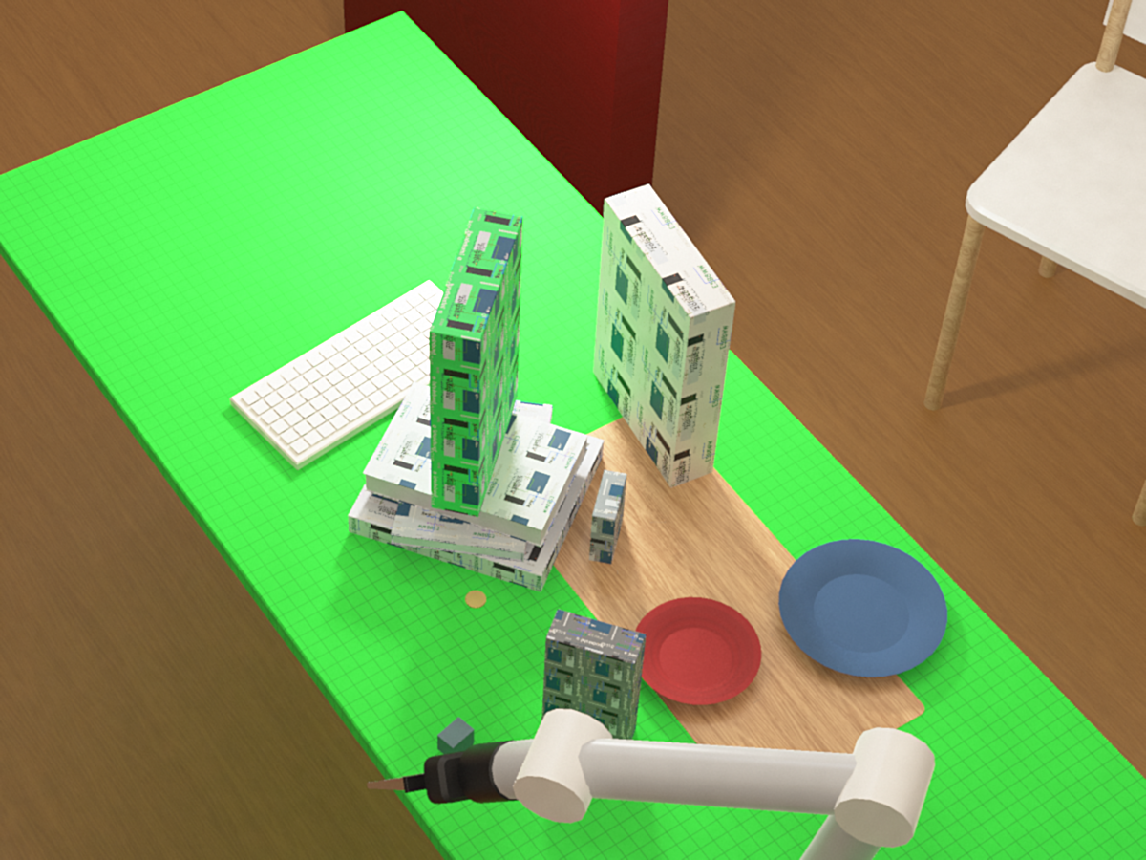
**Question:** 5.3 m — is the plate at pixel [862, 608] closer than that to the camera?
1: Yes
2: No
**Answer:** 1

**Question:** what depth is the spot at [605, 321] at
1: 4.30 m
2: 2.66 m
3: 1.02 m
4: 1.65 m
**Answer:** 2

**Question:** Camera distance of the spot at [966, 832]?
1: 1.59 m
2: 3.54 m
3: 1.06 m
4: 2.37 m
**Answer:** 4

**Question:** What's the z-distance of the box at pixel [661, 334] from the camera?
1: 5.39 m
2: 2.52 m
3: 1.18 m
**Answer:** 2

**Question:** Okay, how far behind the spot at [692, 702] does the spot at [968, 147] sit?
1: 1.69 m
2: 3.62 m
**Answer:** 1

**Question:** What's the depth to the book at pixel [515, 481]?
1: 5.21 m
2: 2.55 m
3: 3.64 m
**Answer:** 2

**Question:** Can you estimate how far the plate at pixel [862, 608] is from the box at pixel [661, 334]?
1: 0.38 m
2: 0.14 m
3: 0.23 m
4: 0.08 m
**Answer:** 1

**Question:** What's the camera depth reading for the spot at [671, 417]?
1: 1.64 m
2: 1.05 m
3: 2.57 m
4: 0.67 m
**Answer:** 3

